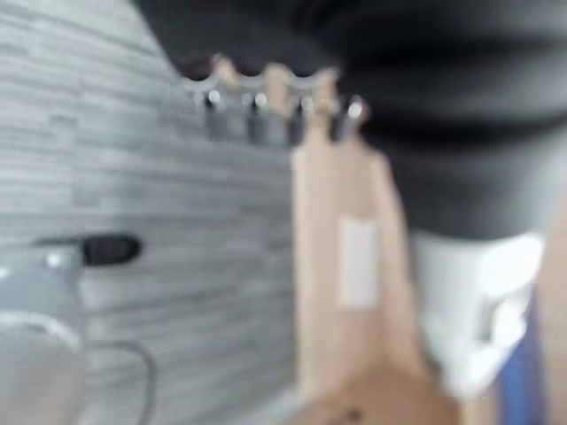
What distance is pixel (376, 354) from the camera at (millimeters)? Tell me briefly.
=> Roughly 809 mm from the viewpoint.
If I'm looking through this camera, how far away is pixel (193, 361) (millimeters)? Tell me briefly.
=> Maybe 626 mm.
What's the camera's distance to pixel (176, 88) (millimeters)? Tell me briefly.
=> I'd say 601 mm.
